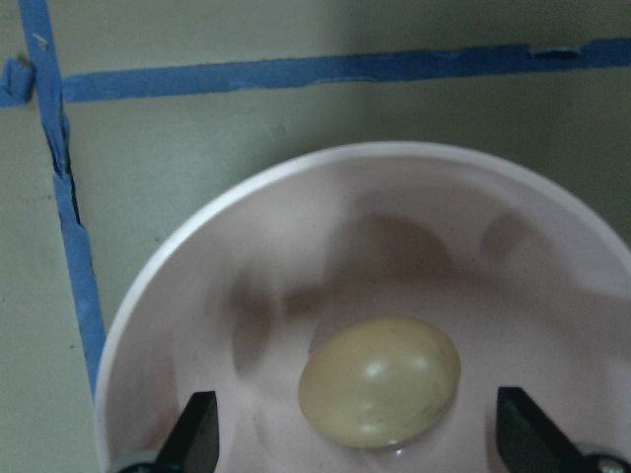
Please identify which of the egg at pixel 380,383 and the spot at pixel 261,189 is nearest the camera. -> The spot at pixel 261,189 is nearer the lens.
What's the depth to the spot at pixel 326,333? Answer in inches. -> Approximately 7.1 in.
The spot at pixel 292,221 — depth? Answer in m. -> 0.154 m from the camera.
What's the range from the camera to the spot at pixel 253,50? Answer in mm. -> 165 mm, roughly.
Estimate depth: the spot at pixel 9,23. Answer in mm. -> 159 mm.
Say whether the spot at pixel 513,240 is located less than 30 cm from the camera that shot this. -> yes
